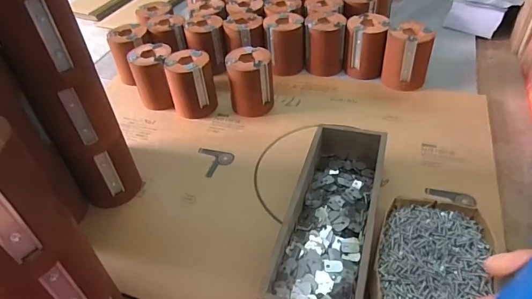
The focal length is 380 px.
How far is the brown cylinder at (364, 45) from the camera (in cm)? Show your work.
Endpoints: (368, 12), (365, 79)
Real size ≈ 13.0 cm
Size in pixels = √((368 − 365)² + (79 − 12)²) = 67 px
Distance from the camera = focal length × real size ÷ size in pixels = 380 × 13.0 ÷ 67 = 73.7 cm
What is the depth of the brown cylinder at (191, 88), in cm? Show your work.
Endpoints: (183, 49), (199, 118)
Real size ≈ 12.7 cm
Size in pixels = √((199 − 183)² + (118 − 49)²) = 71 px
Distance from the camera = focal length × real size ÷ size in pixels = 380 × 12.7 ÷ 71 = 68.0 cm
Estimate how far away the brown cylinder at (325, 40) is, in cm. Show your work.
Endpoints: (325, 12), (325, 76)
Real size ≈ 12.7 cm
Size in pixels = 76 − 12 = 64 px
Distance from the camera = focal length × real size ÷ size in pixels = 380 × 12.7 ÷ 64 = 75.4 cm
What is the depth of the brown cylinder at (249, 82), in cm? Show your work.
Endpoints: (247, 46), (254, 117)
Real size ≈ 12.7 cm
Size in pixels = √((254 − 247)² + (117 − 46)²) = 71 px
Distance from the camera = focal length × real size ÷ size in pixels = 380 × 12.7 ÷ 71 = 68.0 cm
